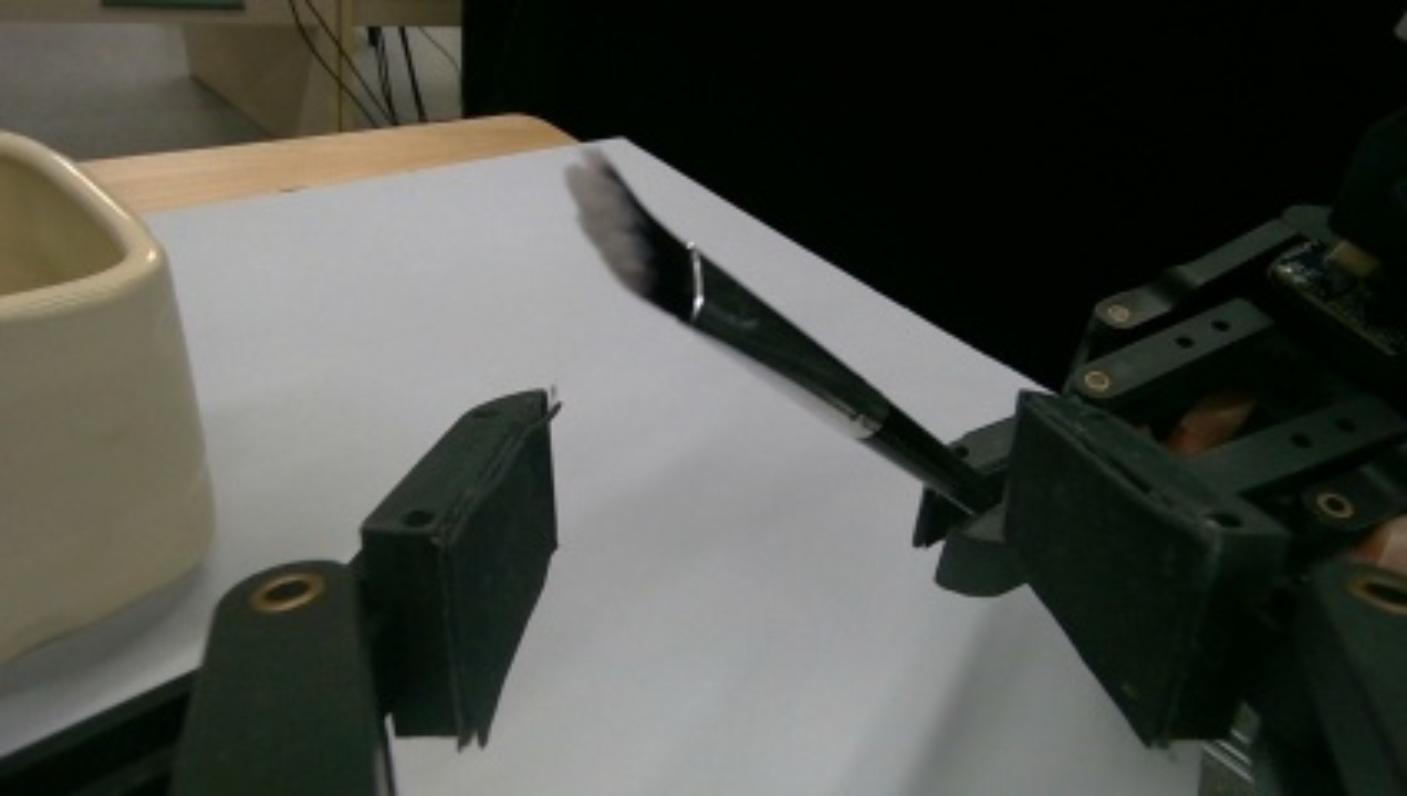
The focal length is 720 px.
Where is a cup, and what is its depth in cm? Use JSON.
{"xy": [104, 472], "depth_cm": 16.9}
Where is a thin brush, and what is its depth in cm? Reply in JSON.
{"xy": [662, 266], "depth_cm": 6.7}
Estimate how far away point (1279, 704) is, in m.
0.066
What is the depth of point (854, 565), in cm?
30.0
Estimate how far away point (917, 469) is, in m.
0.113
